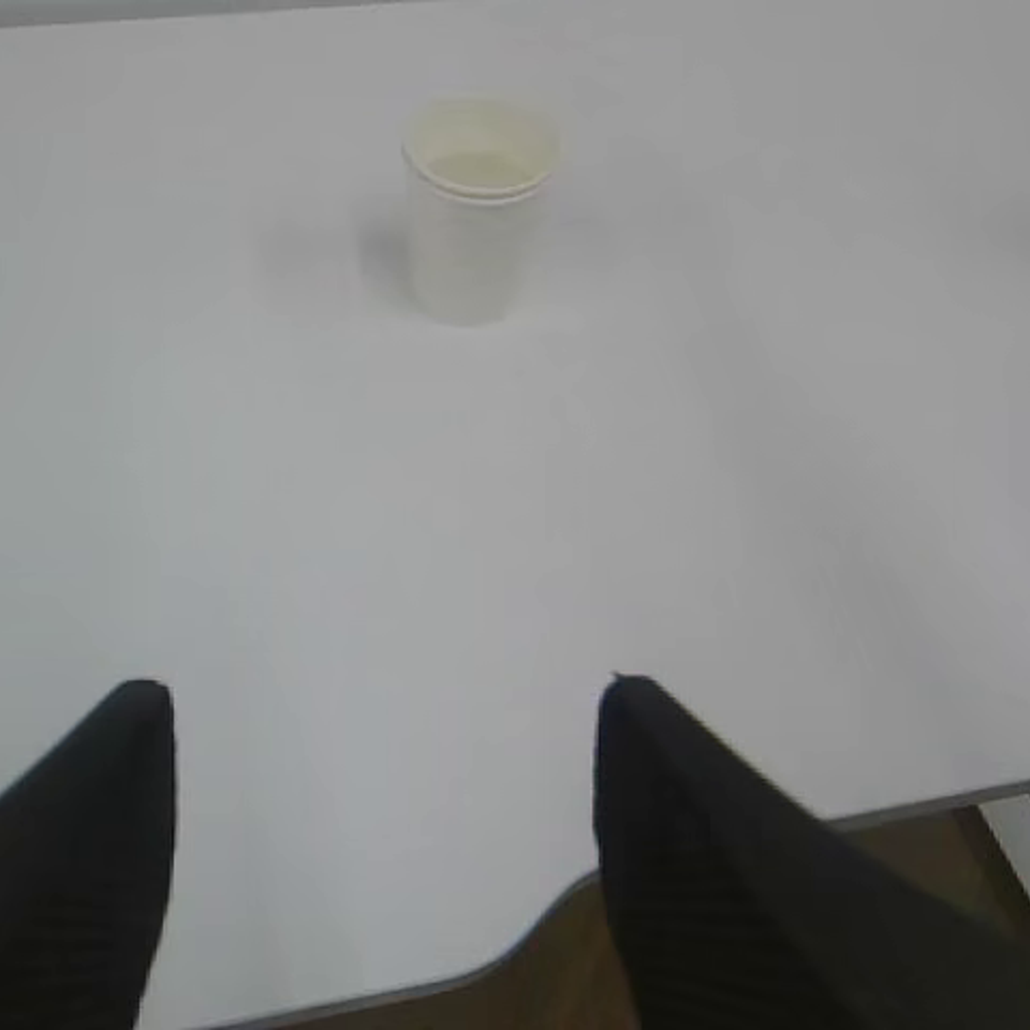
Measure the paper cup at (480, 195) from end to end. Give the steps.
Real span ≈ 10.0 cm
Edges: (480, 99), (480, 322)
Span in pixels = 322 − 99 = 223 px
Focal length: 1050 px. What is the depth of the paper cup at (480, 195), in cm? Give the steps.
Depth = focal length × real span ÷ span in pixels = 1050 × 10.0 ÷ 223 = 47.1 cm
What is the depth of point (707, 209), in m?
0.557
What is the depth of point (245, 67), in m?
0.628
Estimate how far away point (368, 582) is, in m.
0.409
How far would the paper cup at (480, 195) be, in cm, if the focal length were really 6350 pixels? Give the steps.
Depth = focal length × real span ÷ span in pixels = 6350 × 10.0 ÷ 223 = 284.8 cm
